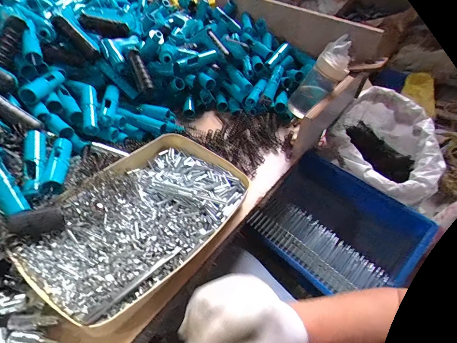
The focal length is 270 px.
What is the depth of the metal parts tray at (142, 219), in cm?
45.2
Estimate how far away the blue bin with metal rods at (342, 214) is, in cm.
69.8
